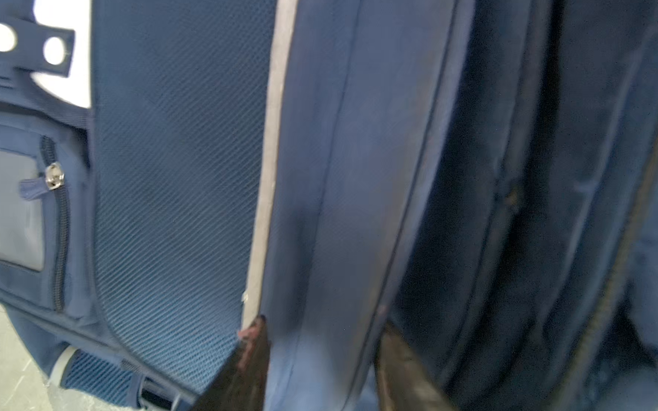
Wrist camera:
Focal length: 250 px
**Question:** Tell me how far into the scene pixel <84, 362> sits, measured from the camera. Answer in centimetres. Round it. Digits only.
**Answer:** 16

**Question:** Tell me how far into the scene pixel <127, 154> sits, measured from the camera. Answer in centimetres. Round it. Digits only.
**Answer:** 11

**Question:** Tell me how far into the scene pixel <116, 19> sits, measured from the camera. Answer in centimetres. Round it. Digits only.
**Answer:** 10

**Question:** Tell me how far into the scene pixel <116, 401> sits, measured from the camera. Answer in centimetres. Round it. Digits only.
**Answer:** 17

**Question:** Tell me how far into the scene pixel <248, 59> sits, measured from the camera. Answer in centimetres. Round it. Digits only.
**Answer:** 9

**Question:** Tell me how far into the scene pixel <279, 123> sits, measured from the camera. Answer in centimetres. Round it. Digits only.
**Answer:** 9

